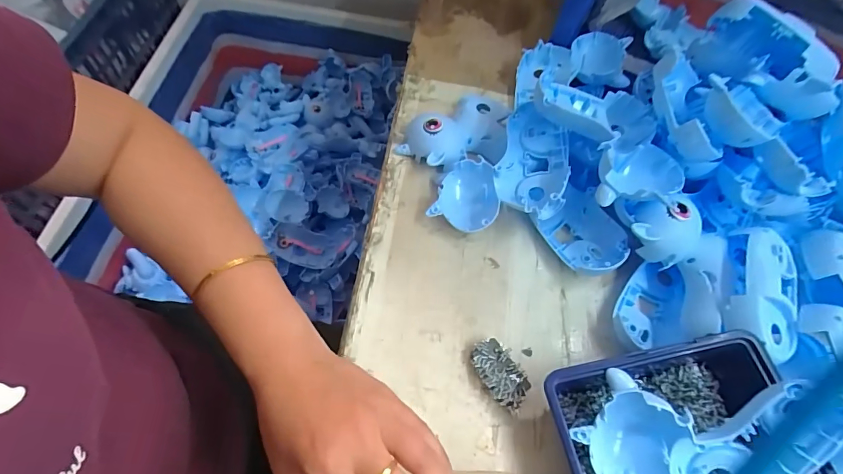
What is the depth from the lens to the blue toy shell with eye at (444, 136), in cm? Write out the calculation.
Opposite edges: (393, 150), (505, 135)
True size across the line of sight ≈ 12.1 cm
Apparent size = √((505 - 393)² + (150 - 135)²) = 113 px
Focal length ≈ 410 px
Depth = focal length · true size / apparent size = 410 · 12.1 / 113 = 43.9 cm
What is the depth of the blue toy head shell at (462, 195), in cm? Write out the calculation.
Opposite edges: (486, 161), (454, 227)
True size across the line of sight ≈ 7.2 cm
Apparent size = √((486 - 454)² + (227 - 161)²) = 73 px
Depth = focal length · true size / apparent size = 410 · 7.2 / 73 = 40.4 cm
